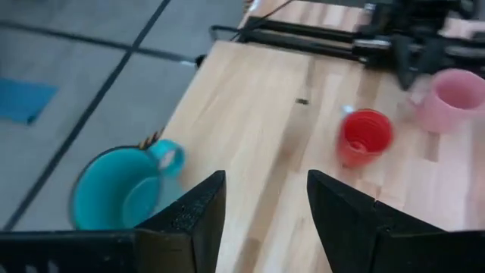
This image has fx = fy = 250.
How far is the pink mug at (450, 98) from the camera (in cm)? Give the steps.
Actual size: about 8.8 cm
Endpoints: (436, 73), (462, 120)
Apparent size = sqrt((462 - 436)^2 + (120 - 73)^2) = 54 px
Distance from the camera = focal length * actual size / apparent size = 250 * 8.8 / 54 = 40.7 cm
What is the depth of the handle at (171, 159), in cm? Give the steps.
Actual size: about 5.4 cm
Endpoints: (159, 140), (179, 172)
Apparent size = sqrt((179 - 159)^2 + (172 - 140)^2) = 38 px
Distance from the camera = focal length * actual size / apparent size = 250 * 5.4 / 38 = 35.5 cm
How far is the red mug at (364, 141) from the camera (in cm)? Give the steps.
Actual size: about 9.8 cm
Endpoints: (364, 109), (364, 164)
Apparent size = 164 - 109 = 55 px
Distance from the camera = focal length * actual size / apparent size = 250 * 9.8 / 55 = 44.5 cm
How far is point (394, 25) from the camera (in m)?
0.477
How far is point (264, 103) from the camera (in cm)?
39.2
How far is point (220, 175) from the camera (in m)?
0.100
